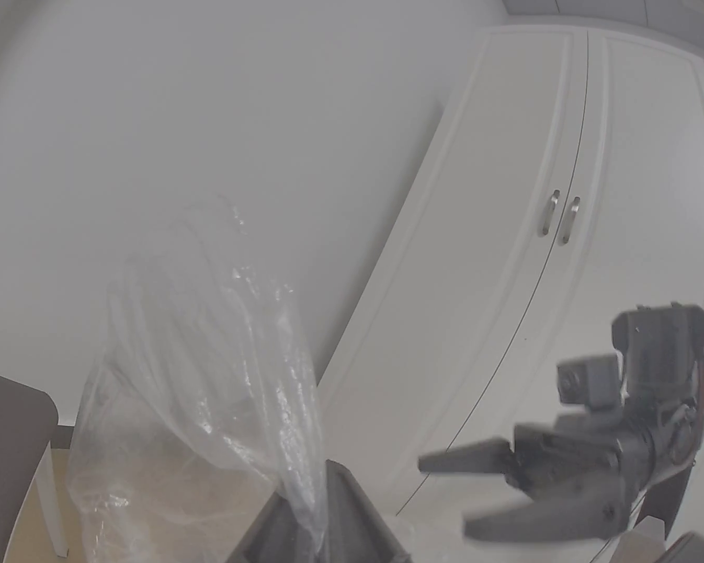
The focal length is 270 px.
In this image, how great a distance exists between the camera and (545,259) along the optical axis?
50.8cm

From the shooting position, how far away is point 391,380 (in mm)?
632

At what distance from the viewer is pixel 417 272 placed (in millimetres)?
685

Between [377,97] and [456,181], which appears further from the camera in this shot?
[377,97]

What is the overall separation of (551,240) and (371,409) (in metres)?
0.564

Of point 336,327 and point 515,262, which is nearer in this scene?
point 515,262

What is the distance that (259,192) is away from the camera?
0.680m

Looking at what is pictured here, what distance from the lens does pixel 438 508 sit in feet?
1.495

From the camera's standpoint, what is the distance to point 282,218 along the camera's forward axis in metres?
0.749

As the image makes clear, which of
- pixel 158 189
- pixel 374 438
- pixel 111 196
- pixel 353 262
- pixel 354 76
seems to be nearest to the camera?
pixel 111 196

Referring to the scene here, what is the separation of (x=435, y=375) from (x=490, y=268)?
0.863ft

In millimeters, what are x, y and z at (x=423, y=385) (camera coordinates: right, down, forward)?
(167, 229, 581)

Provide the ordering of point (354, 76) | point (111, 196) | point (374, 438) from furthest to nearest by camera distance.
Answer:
1. point (354, 76)
2. point (374, 438)
3. point (111, 196)

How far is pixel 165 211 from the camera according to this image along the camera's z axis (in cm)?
52.8

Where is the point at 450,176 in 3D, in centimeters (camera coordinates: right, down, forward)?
(26.2, -28.3, 70.5)

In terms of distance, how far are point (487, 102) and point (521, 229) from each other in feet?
1.387

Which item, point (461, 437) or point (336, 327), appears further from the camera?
point (336, 327)

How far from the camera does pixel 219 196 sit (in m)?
0.609

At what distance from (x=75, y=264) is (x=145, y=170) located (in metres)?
0.256

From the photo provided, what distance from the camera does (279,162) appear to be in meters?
0.688

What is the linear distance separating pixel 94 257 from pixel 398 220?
0.761 meters

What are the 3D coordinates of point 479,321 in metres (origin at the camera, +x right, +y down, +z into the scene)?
(0.273, 0.079, 0.555)

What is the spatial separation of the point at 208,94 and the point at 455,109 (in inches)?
26.60
